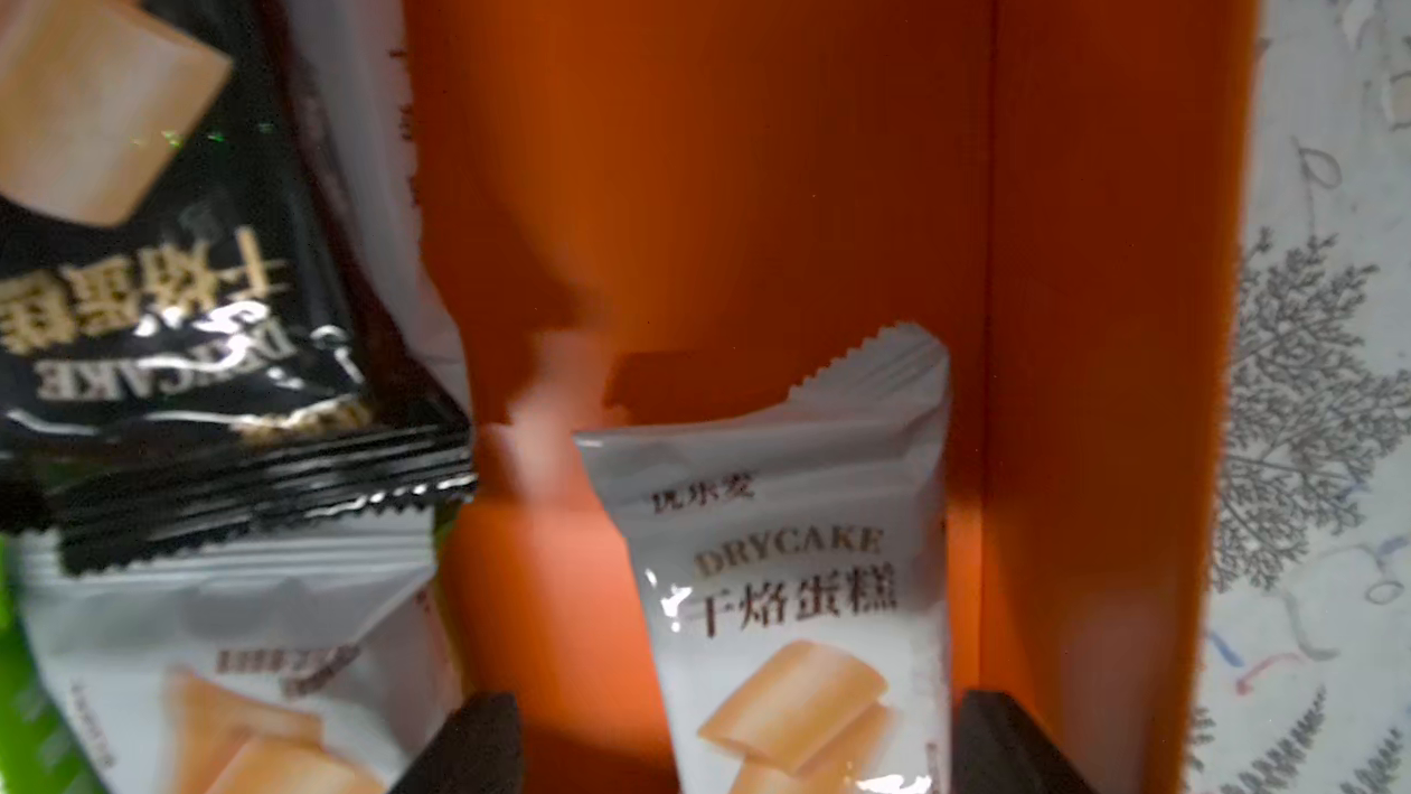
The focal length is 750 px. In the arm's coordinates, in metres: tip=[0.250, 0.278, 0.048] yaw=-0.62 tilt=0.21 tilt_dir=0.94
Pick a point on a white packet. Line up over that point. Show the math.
White packet: pixel (790, 622)
Spot straight below the gripper: (741, 653)
Error right in the picture ≈ 0.008 m
Error up in the picture ≈ 0.004 m
Picture right, in the arm's axes = (cos(yaw), sin(yaw)) = (cos(-0.62), sin(-0.62)) = (0.814, -0.581)
Picture up, in the arm's axes = (-sin(yaw), cos(yaw)) = (0.581, 0.814)
Move = error right × picture right + error up × picture up = 0.008 × (0.814, -0.581) + 0.004 × (0.581, 0.814) = (0.009, -0.001) m
Target = tip + move = (0.250, 0.278) + (0.009, -0.001) = (0.259, 0.277) m
Length of the move = √(0.009² + (-0.001)²) = 0.009 m
Already lined up (within 0.02 m)? 0.009 < 0.02, so yes
